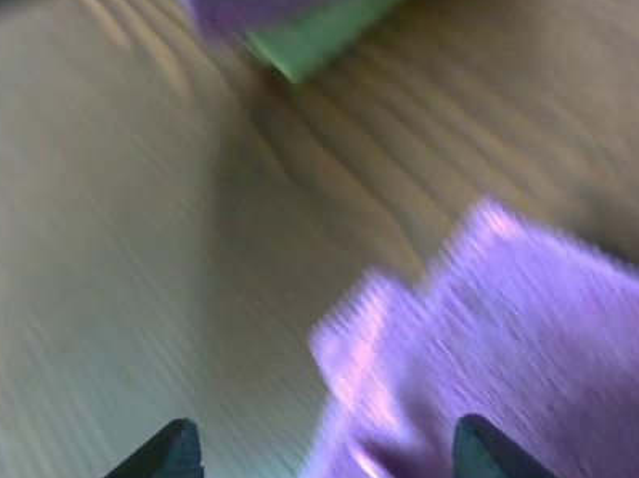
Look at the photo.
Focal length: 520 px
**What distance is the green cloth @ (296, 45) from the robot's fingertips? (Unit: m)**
approx 0.180 meters

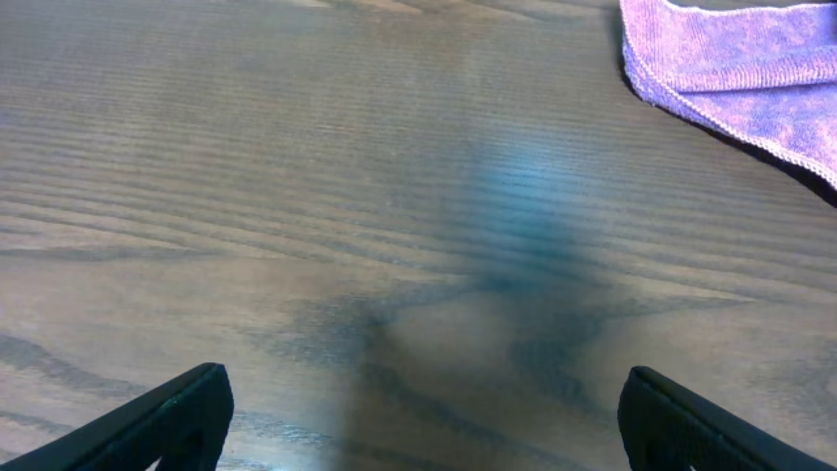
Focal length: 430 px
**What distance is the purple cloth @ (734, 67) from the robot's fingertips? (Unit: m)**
approx 0.265 meters

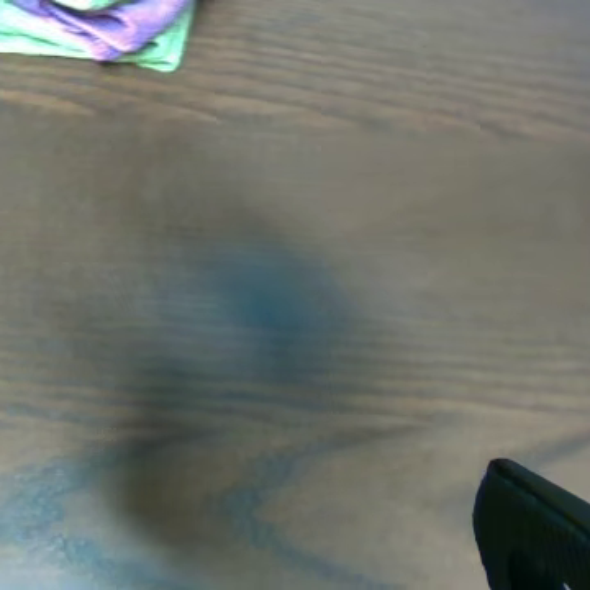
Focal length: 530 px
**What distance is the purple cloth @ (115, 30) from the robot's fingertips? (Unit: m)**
approx 0.264 meters

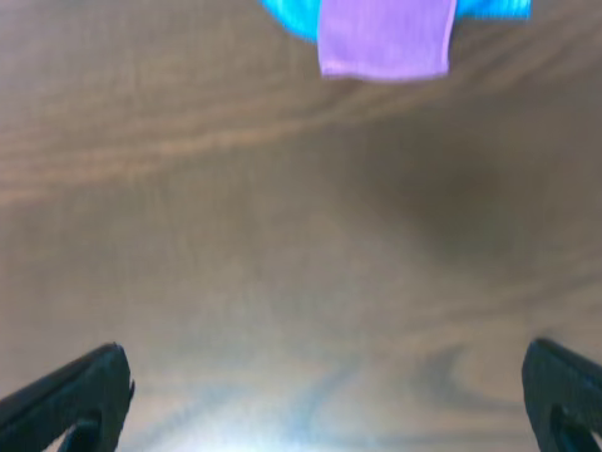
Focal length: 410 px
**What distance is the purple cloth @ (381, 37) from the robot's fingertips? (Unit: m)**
approx 0.294 meters

